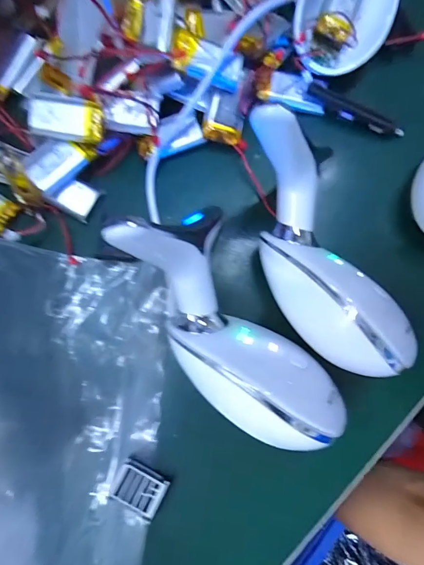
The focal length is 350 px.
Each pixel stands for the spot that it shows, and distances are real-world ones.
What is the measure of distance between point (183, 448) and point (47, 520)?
0.215 ft

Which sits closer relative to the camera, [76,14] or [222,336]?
[222,336]

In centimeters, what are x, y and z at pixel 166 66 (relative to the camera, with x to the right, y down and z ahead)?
(-2.3, -11.0, 18.0)

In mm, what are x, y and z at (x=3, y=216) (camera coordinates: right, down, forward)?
(-110, -35, 186)

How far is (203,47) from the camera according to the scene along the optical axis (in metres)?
0.179

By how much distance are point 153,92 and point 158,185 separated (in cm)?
4.8

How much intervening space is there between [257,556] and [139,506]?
6.2cm

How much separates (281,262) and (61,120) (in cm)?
13.0

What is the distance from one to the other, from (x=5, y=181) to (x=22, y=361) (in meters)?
0.097

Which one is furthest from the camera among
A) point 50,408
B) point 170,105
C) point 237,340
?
point 170,105

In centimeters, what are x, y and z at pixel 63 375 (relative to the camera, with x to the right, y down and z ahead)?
(-7.5, 4.7, 17.9)

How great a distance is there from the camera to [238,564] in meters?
0.167

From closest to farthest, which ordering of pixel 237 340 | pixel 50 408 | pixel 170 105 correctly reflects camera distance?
pixel 237 340, pixel 50 408, pixel 170 105

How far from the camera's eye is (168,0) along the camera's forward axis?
0.173 m

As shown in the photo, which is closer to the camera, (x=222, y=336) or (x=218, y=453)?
(x=222, y=336)

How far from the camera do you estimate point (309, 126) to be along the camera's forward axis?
0.209 metres

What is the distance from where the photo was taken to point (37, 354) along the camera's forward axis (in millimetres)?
178

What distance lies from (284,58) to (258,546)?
0.259 m

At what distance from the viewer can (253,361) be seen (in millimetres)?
144

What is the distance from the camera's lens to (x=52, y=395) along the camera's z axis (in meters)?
0.175

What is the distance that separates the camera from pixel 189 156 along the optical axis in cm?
20.6

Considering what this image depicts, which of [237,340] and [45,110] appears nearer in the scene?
[237,340]

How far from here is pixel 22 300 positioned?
17.9 cm
